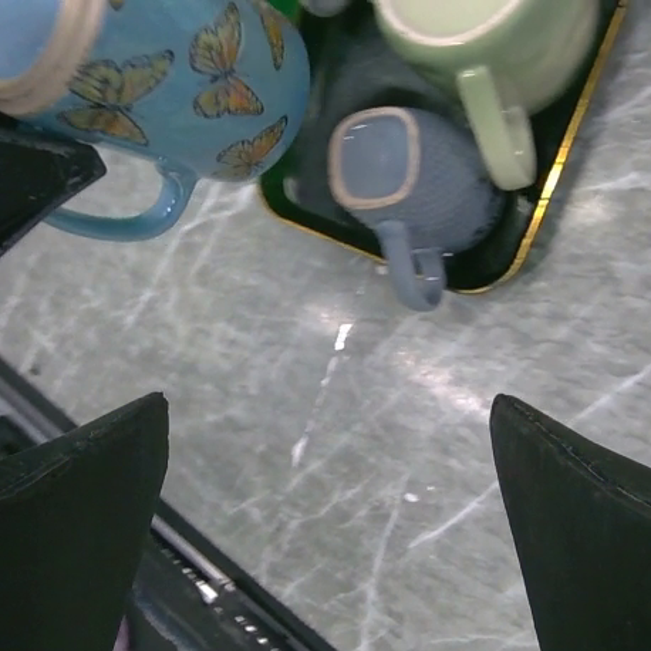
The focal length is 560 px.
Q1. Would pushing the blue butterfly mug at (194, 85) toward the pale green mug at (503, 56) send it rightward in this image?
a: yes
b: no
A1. a

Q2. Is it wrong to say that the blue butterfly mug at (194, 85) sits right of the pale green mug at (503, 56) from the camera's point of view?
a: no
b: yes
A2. b

